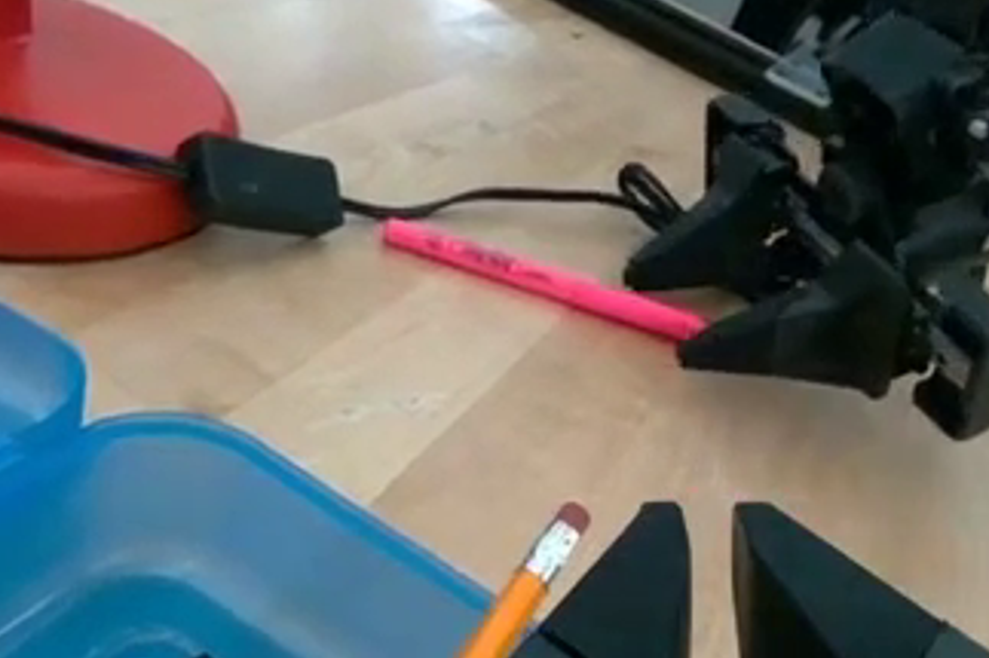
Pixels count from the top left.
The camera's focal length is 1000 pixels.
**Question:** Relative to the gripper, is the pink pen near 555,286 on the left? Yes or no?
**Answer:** yes

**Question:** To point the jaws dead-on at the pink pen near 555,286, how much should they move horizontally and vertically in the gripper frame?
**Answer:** 0.031m left, 0.049m down

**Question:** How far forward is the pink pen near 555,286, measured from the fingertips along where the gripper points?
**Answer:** approximately 0.276m

